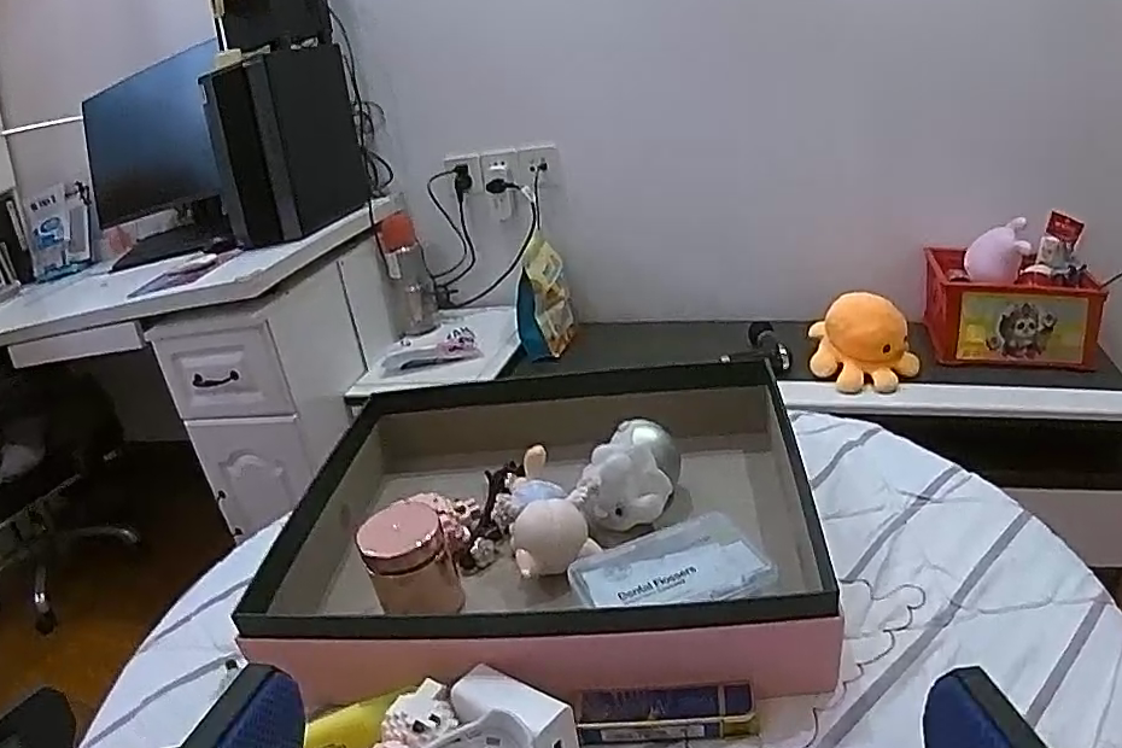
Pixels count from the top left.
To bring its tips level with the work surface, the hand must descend 16.4 cm.
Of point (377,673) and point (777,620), point (377,673) is lower.
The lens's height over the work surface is 26.2 cm.
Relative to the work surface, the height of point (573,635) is 4.5 cm.
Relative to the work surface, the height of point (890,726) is 0.0 cm.
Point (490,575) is 0.0 cm above the work surface.
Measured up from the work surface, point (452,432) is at 2.6 cm.
